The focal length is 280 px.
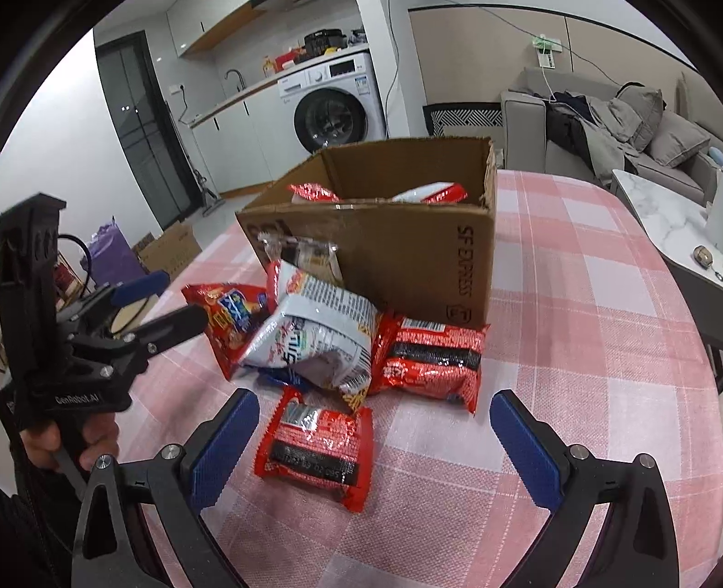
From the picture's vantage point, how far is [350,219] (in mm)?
171

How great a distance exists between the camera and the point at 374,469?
14.4cm

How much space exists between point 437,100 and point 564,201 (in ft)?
5.985

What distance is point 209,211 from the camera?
2.311 m

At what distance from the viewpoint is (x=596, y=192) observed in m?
0.325

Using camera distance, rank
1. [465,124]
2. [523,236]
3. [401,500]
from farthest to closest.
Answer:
[465,124]
[523,236]
[401,500]

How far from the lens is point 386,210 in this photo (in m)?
0.155

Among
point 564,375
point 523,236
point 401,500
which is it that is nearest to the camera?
point 401,500

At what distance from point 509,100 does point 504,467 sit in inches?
52.03

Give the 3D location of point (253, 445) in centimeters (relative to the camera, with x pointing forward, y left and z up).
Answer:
(17.2, 8.0, -10.7)

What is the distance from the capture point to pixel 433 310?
196mm

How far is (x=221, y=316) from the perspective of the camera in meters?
0.214

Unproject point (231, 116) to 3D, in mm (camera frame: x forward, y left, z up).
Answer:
(1746, 1041, 1423)

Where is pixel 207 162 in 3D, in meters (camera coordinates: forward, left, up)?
(2.180, 1.466, 1.266)

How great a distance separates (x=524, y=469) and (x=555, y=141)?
1361 mm

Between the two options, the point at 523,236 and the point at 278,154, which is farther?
the point at 278,154

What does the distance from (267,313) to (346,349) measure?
98 millimetres

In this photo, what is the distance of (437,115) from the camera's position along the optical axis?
167.5 centimetres

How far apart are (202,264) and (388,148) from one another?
34.5cm

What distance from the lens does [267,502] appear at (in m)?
0.137

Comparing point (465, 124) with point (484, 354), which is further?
point (465, 124)

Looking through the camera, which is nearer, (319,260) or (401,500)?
(401,500)
